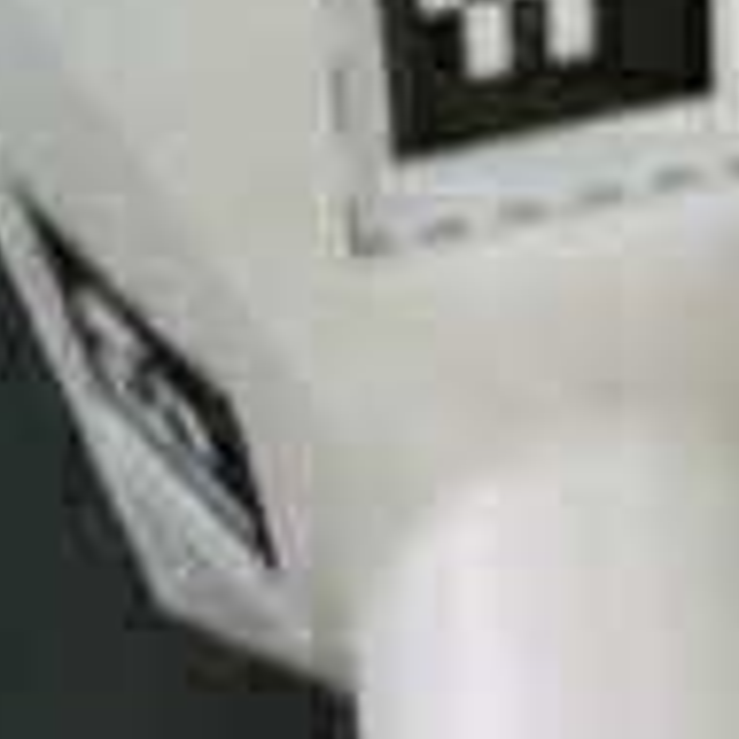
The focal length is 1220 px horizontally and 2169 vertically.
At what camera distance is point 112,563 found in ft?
0.70

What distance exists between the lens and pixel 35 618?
21.2cm

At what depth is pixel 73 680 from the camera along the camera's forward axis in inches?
8.11

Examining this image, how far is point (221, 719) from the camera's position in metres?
0.20

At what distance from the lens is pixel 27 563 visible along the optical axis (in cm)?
21.6
